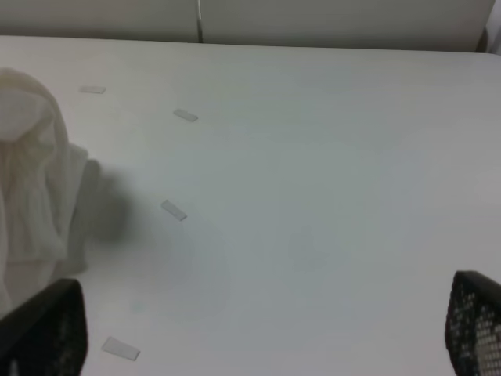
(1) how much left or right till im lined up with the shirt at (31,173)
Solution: 15.6 cm to the left, more or less.
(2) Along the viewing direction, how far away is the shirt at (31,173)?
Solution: That's 33.3 cm.
